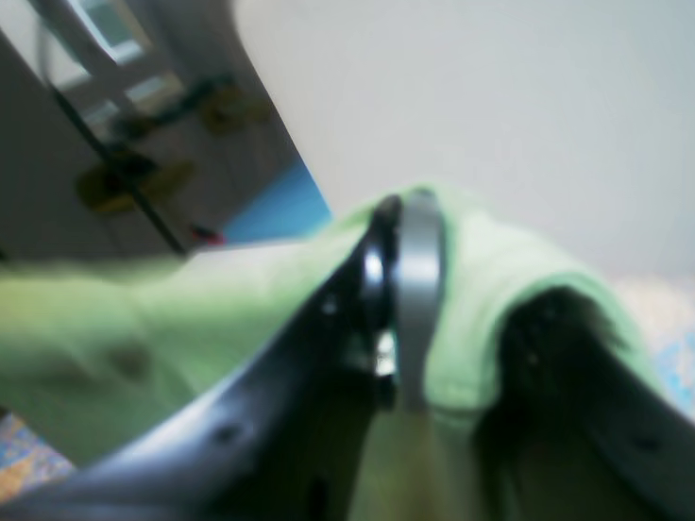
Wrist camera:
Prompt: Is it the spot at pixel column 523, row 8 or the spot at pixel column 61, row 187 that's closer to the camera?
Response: spot at pixel column 523, row 8

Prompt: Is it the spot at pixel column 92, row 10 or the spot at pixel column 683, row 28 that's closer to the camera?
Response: spot at pixel column 683, row 28

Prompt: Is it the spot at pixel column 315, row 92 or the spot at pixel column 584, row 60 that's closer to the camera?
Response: spot at pixel column 584, row 60

